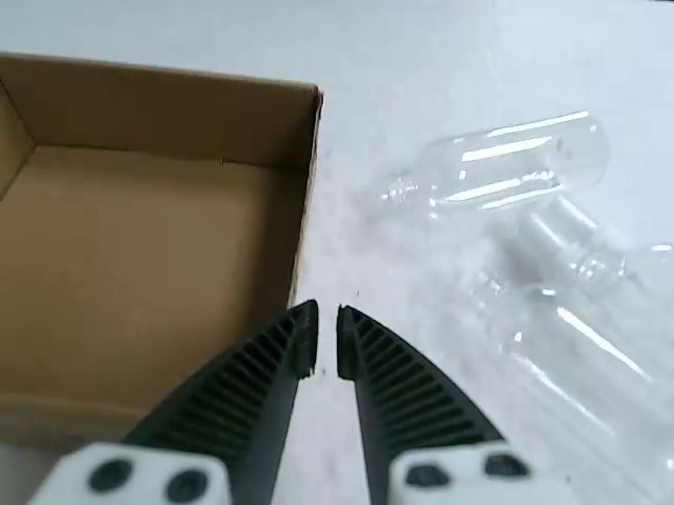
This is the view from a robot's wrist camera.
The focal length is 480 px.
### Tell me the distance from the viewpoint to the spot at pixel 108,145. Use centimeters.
I'd say 26.1 cm.

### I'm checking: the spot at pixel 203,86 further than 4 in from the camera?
yes

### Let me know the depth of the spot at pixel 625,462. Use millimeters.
Depth: 183 mm.

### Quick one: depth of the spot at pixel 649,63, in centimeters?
Maybe 33.2 cm.

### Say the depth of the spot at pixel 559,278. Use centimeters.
Estimated at 22.3 cm.

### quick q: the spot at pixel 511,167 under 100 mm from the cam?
no

